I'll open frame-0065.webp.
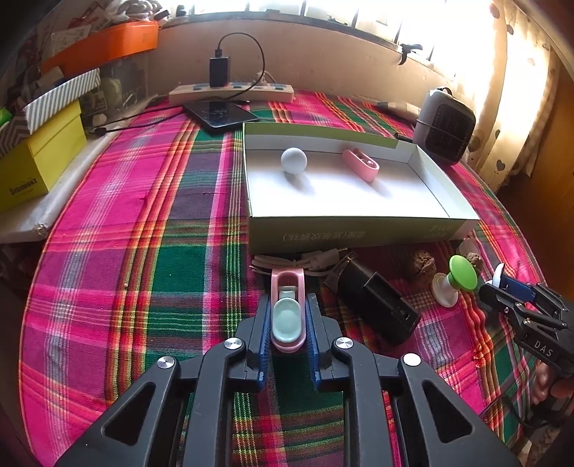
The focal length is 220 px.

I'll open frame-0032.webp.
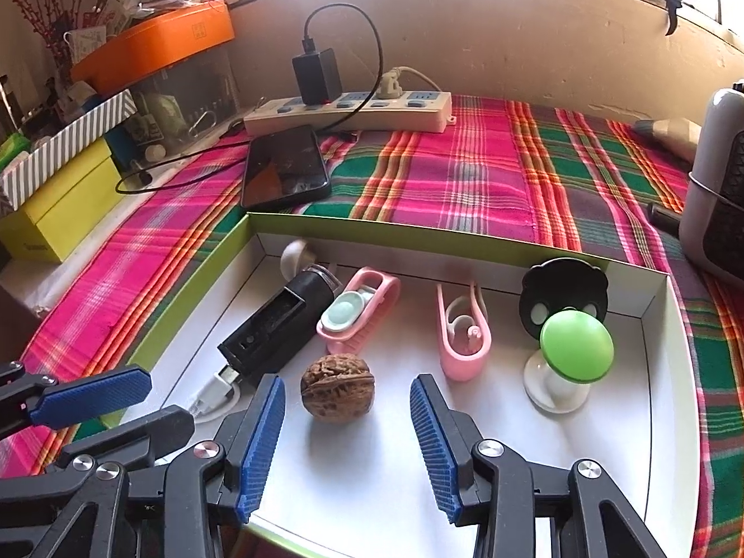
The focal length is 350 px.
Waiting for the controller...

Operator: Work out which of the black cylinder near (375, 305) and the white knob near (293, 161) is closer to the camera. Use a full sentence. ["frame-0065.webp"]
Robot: Of the two, the black cylinder near (375, 305) and the white knob near (293, 161), the one nearest the camera is the black cylinder.
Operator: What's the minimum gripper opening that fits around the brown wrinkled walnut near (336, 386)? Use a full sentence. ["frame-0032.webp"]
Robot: The breadth of the brown wrinkled walnut near (336, 386) is about 2.9 cm.
